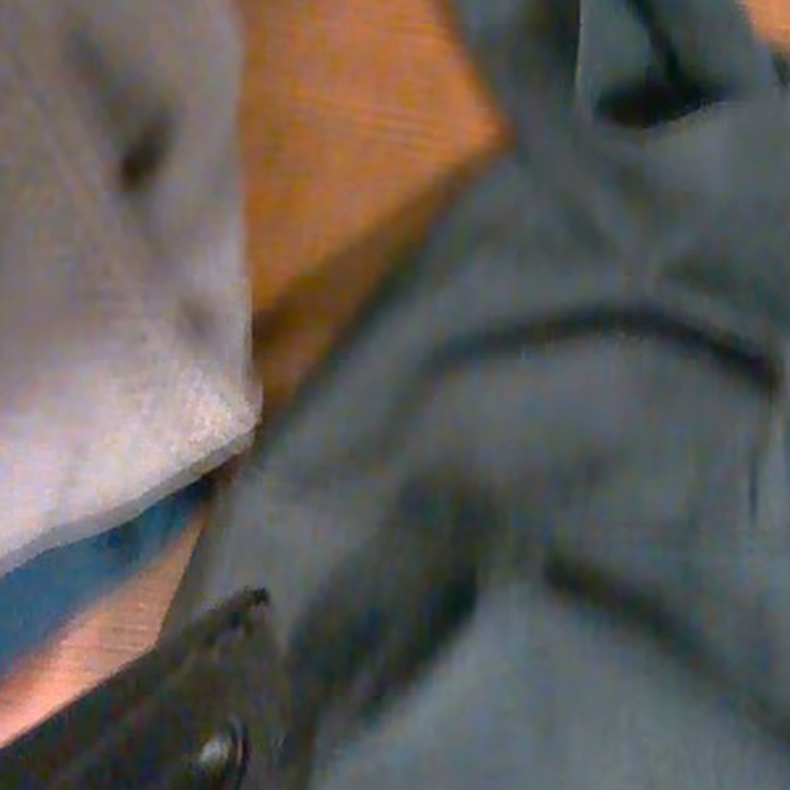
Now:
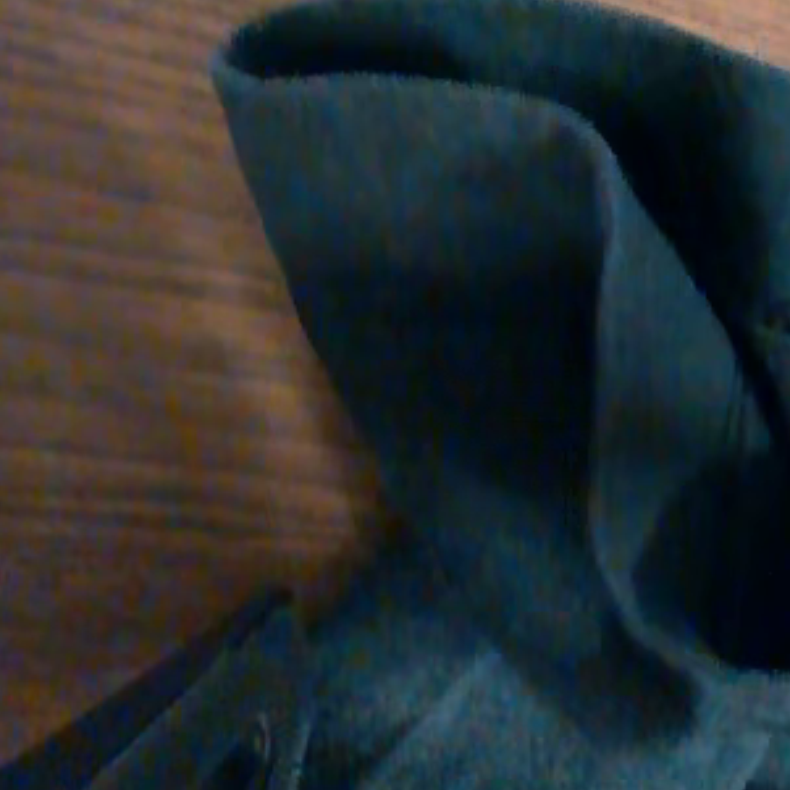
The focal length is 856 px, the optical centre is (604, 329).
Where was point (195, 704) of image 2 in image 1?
on the gripper
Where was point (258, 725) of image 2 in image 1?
on the gripper
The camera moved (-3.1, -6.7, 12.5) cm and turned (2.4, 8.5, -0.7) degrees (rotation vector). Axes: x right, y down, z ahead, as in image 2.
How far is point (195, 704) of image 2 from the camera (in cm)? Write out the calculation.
Same point in image 1: it moves with the camera, so can't triangulate
Depth by eye ≈ 7.1 cm
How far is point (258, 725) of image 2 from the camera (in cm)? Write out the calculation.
Same point in image 1: it moves with the camera, so can't triangulate
Depth by eye ≈ 8.3 cm
